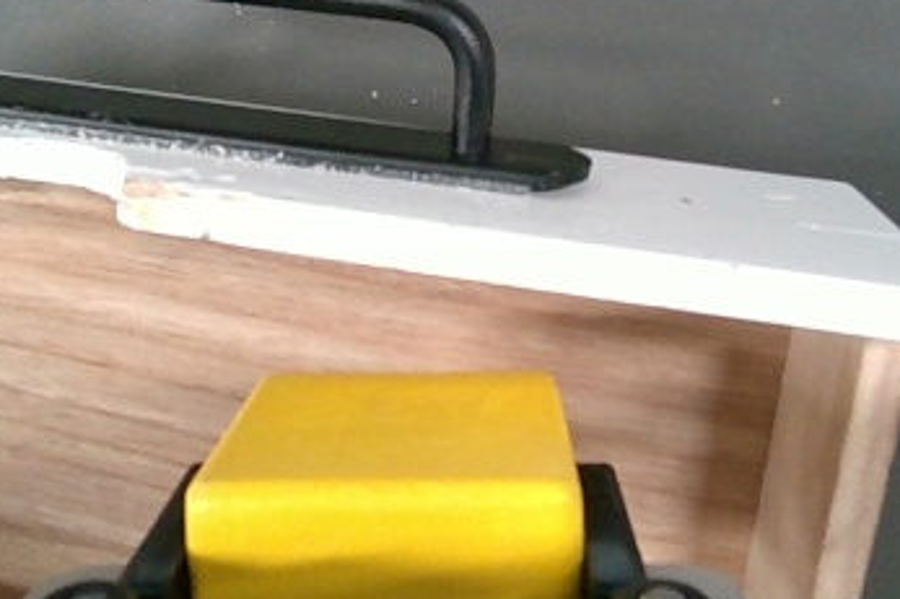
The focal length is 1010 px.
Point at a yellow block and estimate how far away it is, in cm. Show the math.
Location: (382, 522)
Opposite edges: (193, 583), (577, 583)
Apparent span = 577 − 193 = 384 px
True span ≈ 4.6 cm
Depth = focal length × true span / apparent span = 1010 × 4.6 / 384 = 12.1 cm
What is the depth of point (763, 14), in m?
0.326
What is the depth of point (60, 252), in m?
0.243
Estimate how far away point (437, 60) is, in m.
0.342
